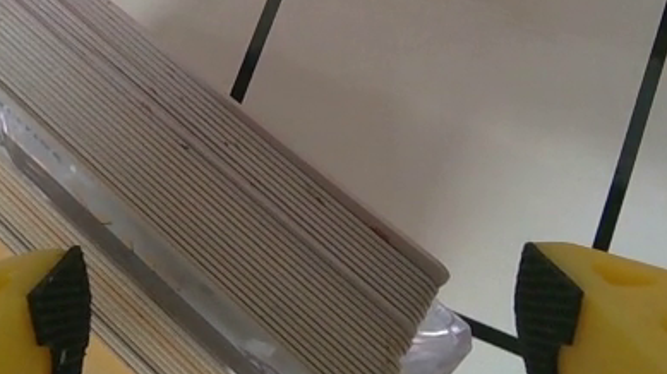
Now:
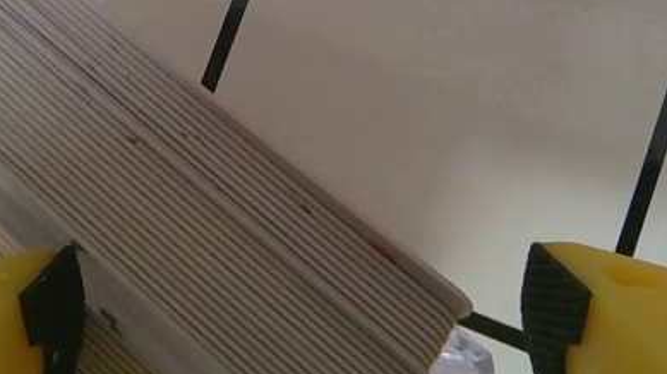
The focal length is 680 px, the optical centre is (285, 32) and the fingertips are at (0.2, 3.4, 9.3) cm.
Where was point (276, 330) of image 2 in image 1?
[297, 295]
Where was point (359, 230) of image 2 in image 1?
[360, 216]
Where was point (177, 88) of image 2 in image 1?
[220, 106]
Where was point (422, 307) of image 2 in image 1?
[410, 277]
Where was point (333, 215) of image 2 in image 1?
[340, 205]
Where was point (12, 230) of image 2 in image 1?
[74, 223]
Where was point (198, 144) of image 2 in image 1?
[236, 151]
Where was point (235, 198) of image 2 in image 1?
[265, 192]
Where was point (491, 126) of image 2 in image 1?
[479, 140]
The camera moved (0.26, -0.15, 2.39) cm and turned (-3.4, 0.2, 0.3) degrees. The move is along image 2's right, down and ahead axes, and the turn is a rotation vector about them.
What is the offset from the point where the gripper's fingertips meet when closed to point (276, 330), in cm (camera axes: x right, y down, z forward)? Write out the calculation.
In image 1: (297, 295)
Lens distortion: small
Corrected for the turn = (297, 295) rotated by (3.4, -0.2, -0.3) degrees = (296, 250)
Parallax in y = 250 - 330 = -80 px
Pixels from centre = 250 - 32 = 218 px
Depth = (focal length · move down - pixels from centre · move ahead) / parallax = (680 · (-0.15) - 218 · 2.39) / (-80) = (-102 - 521.02) / (-80) = -623.02 / (-80) = 7.8 cm
Right of the camera = (x - centre x) · depth / focal length = (276 - 285) · 7.8 / 680 = -0.1 cm
Down from the camera = (y - centre y) · depth / focal length = (330 - 32) · 7.8 / 680 = 3.4 cm
From the fingertips = (right, down, depth) - fingertips = (-0.1, 3.4, 7.8) - (0.2, 3.4, 9.3) = (-0.3, 0.0, -1.5) cm
Between the fingers? yes
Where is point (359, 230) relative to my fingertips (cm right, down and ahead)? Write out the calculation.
In image 1: (360, 216)
Lens distortion: small
Corrected for the turn = (360, 216) rotated by (3.4, -0.2, -0.3) degrees = (357, 173)
Parallax in y = 173 - 230 = -57 px
Pixels from centre = 173 - 32 = 141 px
Depth = (focal length · move down - pixels from centre · move ahead) / parallax = (680 · (-0.15) - 141 · 2.39) / (-57) = (-102 - 336.99) / (-57) = -438.99 / (-57) = 7.7 cm
Right of the camera = (x - centre x) · depth / focal length = (359 - 285) · 7.7 / 680 = 0.8 cm
Down from the camera = (y - centre y) · depth / focal length = (230 - 32) · 7.7 / 680 = 2.2 cm
From the fingertips = (right, down, depth) - fingertips = (0.8, 2.2, 7.7) - (0.2, 3.4, 9.3) = (0.6, -1.2, -1.6) cm
Between the fingers? maybe
